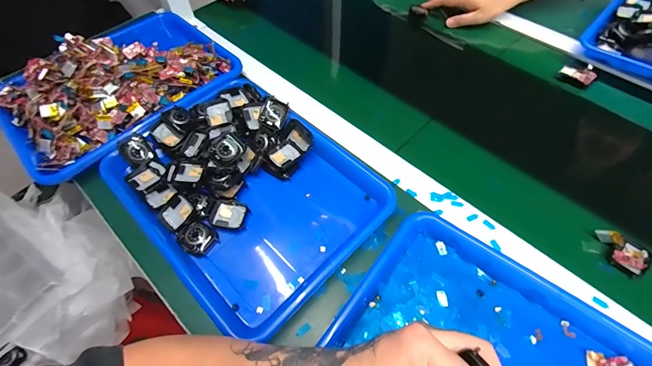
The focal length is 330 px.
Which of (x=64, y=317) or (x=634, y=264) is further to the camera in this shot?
(x=64, y=317)

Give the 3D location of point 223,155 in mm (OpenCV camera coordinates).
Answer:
(-132, -36, 422)

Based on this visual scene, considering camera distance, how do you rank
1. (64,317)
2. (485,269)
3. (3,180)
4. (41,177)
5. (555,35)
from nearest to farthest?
(485,269) → (41,177) → (64,317) → (555,35) → (3,180)

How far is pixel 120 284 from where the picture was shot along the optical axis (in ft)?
1.797

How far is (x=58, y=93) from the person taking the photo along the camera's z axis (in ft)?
1.559

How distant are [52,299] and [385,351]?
1.781 feet

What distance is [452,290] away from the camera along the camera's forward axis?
0.362 m

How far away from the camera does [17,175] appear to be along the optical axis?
104.9 centimetres

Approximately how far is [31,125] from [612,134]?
4.090 feet

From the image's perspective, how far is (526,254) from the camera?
1.264 feet

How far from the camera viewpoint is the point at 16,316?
1.567 ft

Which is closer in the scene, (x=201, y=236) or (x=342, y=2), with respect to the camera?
(x=201, y=236)

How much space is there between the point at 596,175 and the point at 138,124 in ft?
3.678

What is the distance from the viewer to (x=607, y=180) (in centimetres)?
90.6

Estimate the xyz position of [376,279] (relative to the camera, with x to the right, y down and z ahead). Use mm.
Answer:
(55, 104, 356)

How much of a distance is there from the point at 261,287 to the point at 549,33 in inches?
25.72

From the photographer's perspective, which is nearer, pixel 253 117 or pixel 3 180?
pixel 253 117

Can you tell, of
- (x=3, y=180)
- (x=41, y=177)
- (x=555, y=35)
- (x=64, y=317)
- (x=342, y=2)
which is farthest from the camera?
(x=3, y=180)

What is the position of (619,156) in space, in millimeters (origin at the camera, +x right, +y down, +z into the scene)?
(799, -72, 895)

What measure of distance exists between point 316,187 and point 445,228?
0.170m

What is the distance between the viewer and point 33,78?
0.472 m

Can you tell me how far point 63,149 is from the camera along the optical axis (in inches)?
17.67

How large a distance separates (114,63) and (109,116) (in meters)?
0.084
